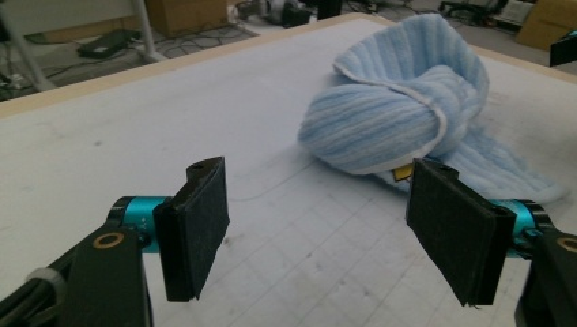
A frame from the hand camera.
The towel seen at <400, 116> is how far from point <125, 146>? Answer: 22.4 cm.
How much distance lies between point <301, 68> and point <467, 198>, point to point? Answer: 34.2 cm.
